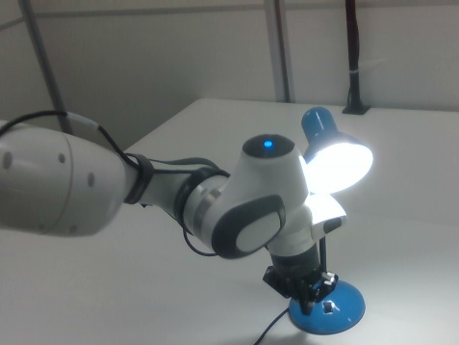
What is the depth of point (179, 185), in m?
0.81
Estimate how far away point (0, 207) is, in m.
0.54
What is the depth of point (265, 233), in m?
0.78
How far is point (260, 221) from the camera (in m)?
0.76
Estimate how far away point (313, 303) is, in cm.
100.1
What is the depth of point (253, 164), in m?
0.76
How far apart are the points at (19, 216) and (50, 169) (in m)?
0.05
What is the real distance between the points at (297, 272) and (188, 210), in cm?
21.0
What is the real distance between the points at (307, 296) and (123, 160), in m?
0.40
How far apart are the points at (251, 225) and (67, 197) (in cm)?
24.9
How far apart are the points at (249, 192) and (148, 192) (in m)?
0.14
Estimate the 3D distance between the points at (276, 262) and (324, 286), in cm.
9.8
